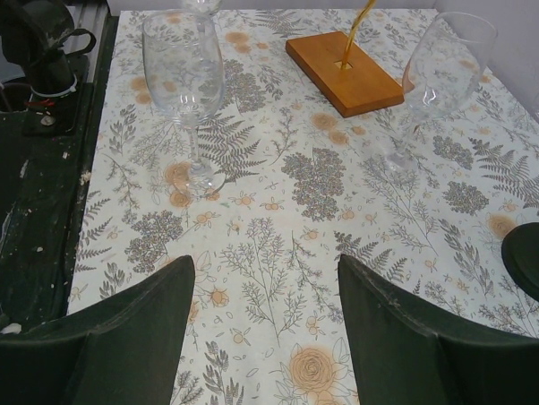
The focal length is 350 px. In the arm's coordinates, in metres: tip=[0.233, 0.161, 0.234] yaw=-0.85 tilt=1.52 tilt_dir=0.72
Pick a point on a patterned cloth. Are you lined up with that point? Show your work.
Patterned cloth: at (309, 194)
Going straight down, the gripper lands at: (248, 383)
Offset right in the image ≈ 0.070 m
Offset up in the image ≈ 0.228 m
Image right, in the arm's axes = (cos(yaw), sin(yaw)) = (cos(-0.85), sin(-0.85)) = (0.660, -0.751)
Image up, in the arm's axes = (-sin(yaw), cos(yaw)) = (0.751, 0.660)
Move = offset right × image right + offset up × image up = 0.070 × (0.660, -0.751) + 0.228 × (0.751, 0.660) = (0.217, 0.098) m
Target = tip + move = (0.233, 0.161) + (0.217, 0.098) = (0.450, 0.259) m
Distance to move = √(0.217² + 0.098²) = 0.238 m
Lined up (within 0.02 m)? 0.238 ≥ 0.02, so no
